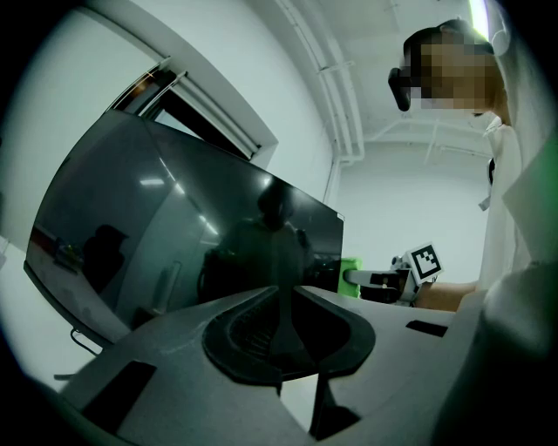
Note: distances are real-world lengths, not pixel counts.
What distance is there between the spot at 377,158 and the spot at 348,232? It comes to 143.5 cm.
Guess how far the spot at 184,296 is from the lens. The depth is 13.7 cm.
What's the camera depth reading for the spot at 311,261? Its depth is about 24.0 cm.
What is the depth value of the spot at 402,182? It's about 149.9 cm away.
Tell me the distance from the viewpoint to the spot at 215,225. Approximately 17.6 cm.
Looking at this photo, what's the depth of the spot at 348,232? Depth: 166.5 cm.
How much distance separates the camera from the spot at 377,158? That's 183.7 cm.
